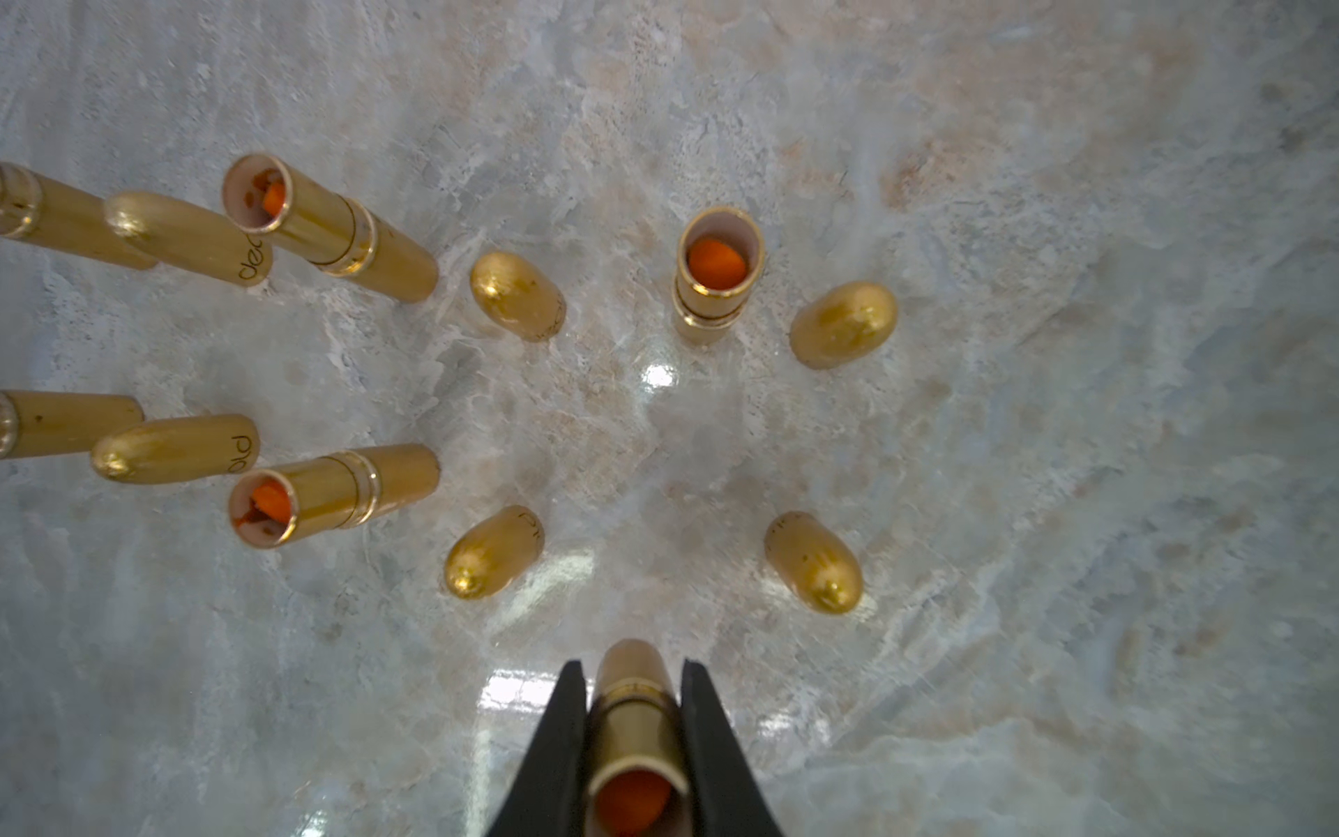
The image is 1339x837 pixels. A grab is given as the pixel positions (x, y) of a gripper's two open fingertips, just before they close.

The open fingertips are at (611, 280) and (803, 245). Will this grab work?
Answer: Yes

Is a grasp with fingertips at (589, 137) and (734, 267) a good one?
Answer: No

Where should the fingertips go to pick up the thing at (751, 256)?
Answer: [[636, 277], [786, 315]]

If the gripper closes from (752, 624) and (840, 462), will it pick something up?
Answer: Yes

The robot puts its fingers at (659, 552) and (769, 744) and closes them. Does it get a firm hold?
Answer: No

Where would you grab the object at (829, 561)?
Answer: [[752, 594], [854, 499]]

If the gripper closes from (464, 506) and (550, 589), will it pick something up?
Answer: Yes

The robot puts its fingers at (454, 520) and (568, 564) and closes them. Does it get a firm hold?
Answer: Yes

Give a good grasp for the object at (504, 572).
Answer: [[476, 486], [547, 596]]

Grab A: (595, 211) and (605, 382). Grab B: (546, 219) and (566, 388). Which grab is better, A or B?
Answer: B

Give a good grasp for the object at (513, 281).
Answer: [[499, 365], [568, 248]]

